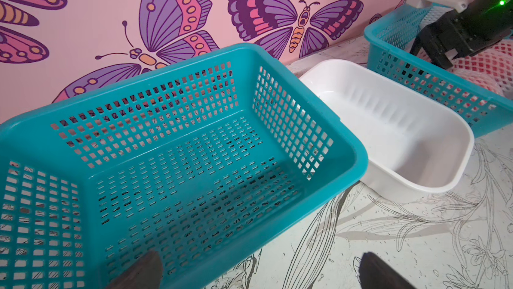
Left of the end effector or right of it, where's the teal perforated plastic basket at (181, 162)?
left

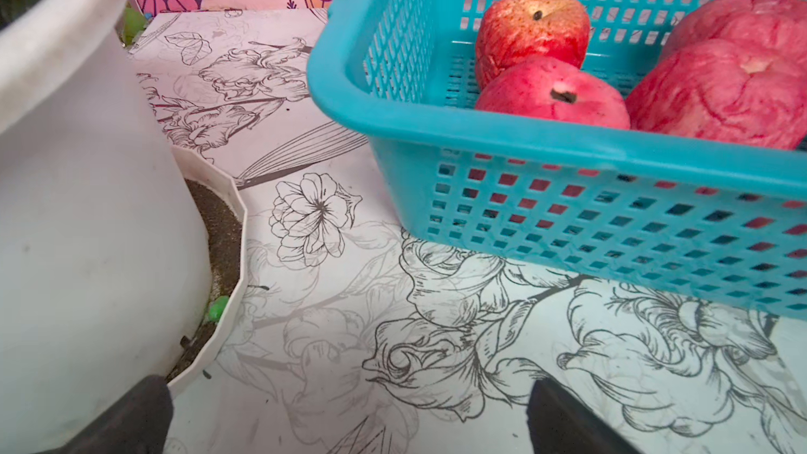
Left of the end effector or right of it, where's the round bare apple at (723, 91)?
right

